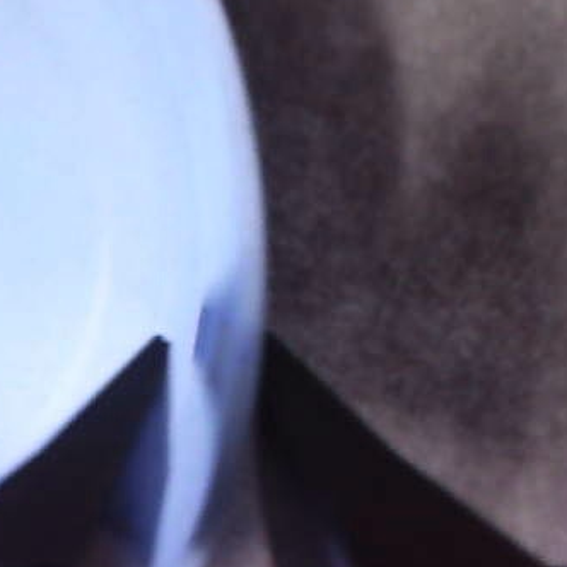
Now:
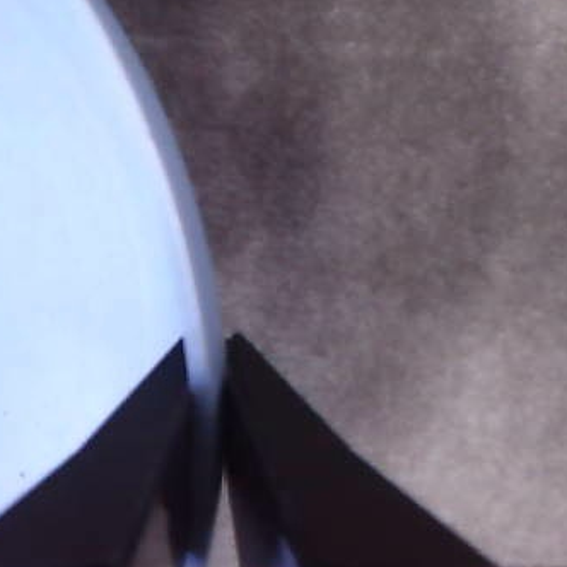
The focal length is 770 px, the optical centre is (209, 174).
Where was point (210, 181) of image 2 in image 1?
[288, 188]
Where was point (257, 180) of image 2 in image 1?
[367, 202]
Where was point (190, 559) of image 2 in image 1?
on the gripper
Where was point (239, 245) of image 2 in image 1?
[326, 300]
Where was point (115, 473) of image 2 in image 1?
on the gripper
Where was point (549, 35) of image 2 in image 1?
out of view
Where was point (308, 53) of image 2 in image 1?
out of view
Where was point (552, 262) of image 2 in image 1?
out of view
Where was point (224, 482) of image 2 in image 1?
on the gripper
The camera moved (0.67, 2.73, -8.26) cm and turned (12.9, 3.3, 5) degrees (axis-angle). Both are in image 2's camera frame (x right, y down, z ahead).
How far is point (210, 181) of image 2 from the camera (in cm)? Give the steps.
In image 1: (288, 188)
Lens distortion: small
Without the rotation = (288, 188) rotated by (-12.9, -3.3, -5) degrees = (254, 359)
Disparity in y = 359 − 181 = 178 px
Pixels from centre = 359 − 174 = 185 px
Depth = (focal length × move down − pixels from centre × move ahead) ÷ disparity = (770 × 2.73 − 185 × (-8.26)) ÷ 178 = (2102.1 − (-1528.1)) ÷ 178 = 3630.2 ÷ 178 = 20.4 cm
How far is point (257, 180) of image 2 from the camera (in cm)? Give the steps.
In image 1: (367, 202)
Lens distortion: small
Without the rotation = (367, 202) rotated by (-12.9, -3.3, -5) degrees = (335, 366)
Disparity in y = 366 − 180 = 186 px
Pixels from centre = 366 − 174 = 192 px
Depth = (focal length × move down − pixels from centre × move ahead) ÷ disparity = (770 × 2.73 − 192 × (-8.26)) ÷ 186 = (2102.1 − (-1585.92)) ÷ 186 = 3688.02 ÷ 186 = 19.8 cm
